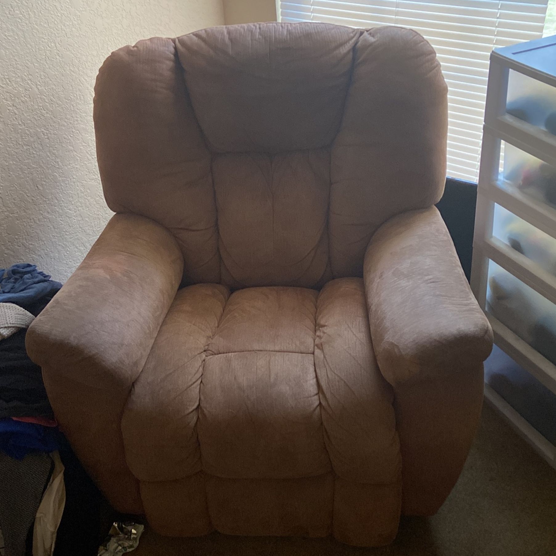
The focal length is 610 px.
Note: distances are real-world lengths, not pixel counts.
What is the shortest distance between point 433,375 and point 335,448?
263mm

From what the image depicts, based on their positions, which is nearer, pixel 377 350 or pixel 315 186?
pixel 377 350

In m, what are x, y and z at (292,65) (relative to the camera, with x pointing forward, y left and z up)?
(1.60, -0.04, 0.56)

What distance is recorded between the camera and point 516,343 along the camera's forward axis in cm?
166

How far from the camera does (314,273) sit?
1.78 m

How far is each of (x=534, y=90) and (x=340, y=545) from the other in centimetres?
120

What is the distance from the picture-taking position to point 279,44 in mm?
1603

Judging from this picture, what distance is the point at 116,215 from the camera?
5.71 ft

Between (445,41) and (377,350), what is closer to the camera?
(377,350)

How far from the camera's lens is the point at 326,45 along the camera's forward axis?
1598 mm

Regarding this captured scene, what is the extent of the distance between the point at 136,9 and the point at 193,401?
140cm

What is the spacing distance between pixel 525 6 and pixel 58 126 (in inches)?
57.4

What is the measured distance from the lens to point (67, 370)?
1291 millimetres

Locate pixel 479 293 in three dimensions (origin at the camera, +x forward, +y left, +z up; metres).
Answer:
(1.76, -0.59, -0.05)

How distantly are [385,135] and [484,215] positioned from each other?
347 millimetres

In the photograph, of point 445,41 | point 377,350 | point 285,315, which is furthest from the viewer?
point 445,41

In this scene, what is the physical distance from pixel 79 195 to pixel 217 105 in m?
0.63

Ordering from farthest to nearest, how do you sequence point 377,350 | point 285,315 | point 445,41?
point 445,41
point 285,315
point 377,350

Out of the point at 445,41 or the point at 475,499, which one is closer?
the point at 475,499

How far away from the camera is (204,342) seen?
150 cm

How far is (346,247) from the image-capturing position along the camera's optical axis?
1.73 meters

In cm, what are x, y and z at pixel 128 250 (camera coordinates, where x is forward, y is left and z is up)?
(160, 39, 7)

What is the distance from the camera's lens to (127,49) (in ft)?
5.34
